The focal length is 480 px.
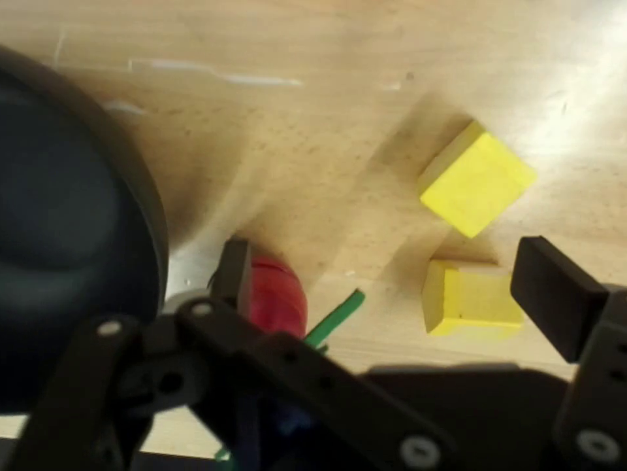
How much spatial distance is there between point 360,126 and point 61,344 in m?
0.195

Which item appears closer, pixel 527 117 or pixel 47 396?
pixel 47 396

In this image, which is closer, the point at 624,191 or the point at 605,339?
the point at 605,339

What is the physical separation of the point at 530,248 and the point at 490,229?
0.112m

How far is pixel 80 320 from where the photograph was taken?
26.0cm

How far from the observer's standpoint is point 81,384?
8.7cm

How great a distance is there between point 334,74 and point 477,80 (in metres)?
0.067

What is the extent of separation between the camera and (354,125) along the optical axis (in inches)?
9.32

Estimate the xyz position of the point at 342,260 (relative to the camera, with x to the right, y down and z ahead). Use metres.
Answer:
(0.016, 0.014, 0.271)

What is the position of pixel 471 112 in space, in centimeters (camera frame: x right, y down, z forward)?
(7.7, -6.0, 23.2)

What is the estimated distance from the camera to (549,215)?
25.5cm

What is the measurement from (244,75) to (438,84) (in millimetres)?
92

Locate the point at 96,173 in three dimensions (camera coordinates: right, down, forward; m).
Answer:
(-0.110, -0.031, 0.243)

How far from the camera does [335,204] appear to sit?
0.256m

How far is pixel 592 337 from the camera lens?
3.78 inches

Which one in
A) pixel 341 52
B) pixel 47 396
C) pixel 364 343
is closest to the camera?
pixel 47 396

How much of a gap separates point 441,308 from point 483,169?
0.077 metres

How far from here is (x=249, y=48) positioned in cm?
22.2

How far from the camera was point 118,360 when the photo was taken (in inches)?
3.71

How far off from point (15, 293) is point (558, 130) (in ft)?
0.972

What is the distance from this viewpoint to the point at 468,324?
24.5 cm

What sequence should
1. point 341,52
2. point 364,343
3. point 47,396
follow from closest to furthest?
point 47,396 → point 341,52 → point 364,343
